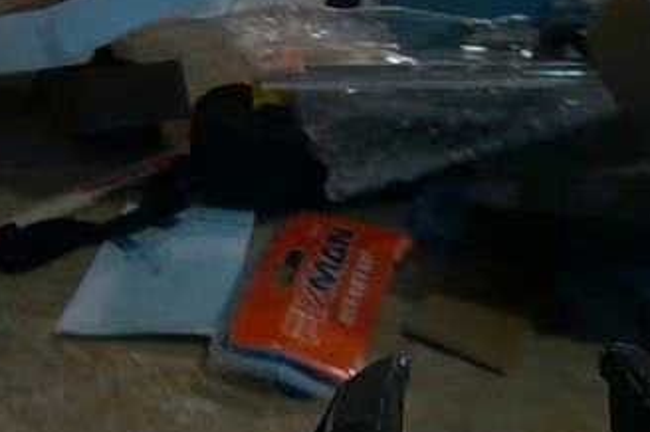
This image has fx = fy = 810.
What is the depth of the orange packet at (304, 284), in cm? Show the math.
Real size ~ 4.5 cm
Endpoints: (255, 267), (380, 312)
Apparent size = sqrt((380 - 255)**2 + (312 - 267)**2) = 133 px
Distance from the camera = focal length * real size / apparent size = 810 * 4.5 / 133 = 27.4 cm
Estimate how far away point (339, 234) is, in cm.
29.6
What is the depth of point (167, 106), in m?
0.34
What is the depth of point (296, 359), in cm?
23.9
